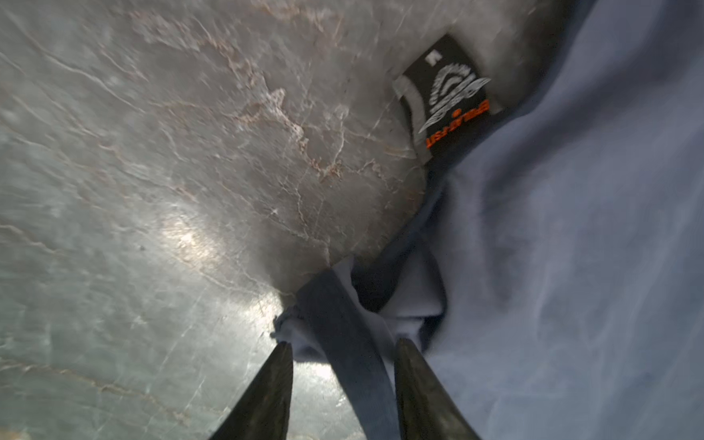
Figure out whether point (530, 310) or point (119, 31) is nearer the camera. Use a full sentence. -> Comparing point (119, 31) with point (530, 310), the nearer to the camera is point (119, 31).
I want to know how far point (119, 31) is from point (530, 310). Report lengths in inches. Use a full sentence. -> The estimated distance from point (530, 310) to point (119, 31) is 7.1 inches.
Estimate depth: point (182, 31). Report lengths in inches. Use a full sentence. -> Looking through the camera, point (182, 31) is about 3.4 inches away.
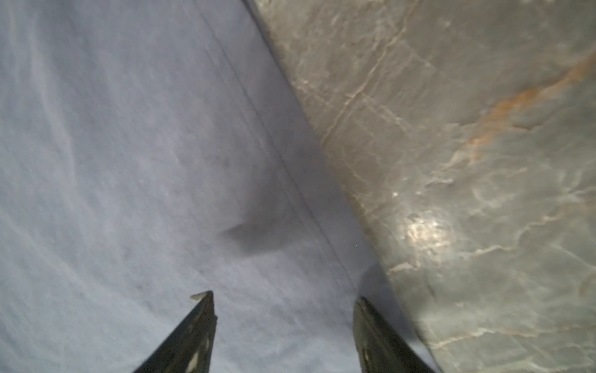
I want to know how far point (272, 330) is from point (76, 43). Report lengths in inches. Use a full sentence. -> The estimated distance from point (76, 43) to point (272, 330) is 7.0 inches.
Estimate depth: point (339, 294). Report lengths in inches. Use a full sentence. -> Looking through the camera, point (339, 294) is about 4.2 inches away.
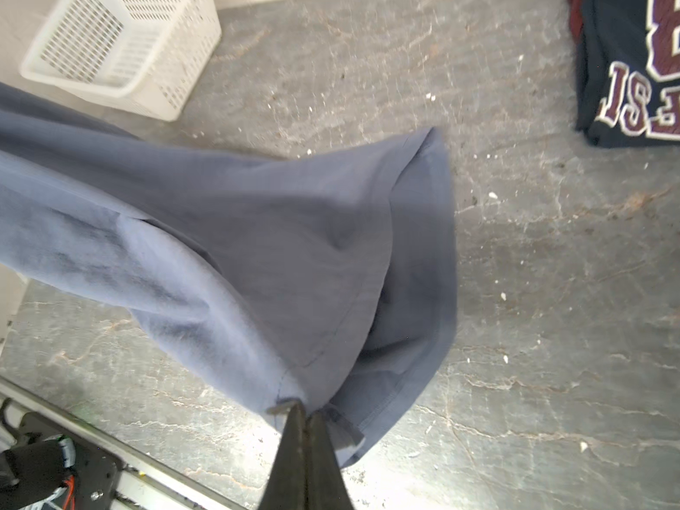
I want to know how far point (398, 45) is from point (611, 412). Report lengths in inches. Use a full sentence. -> The estimated distance from point (611, 412) to point (398, 45) is 18.1 inches.
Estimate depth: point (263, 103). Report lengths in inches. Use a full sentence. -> Looking through the camera, point (263, 103) is about 17.9 inches away.
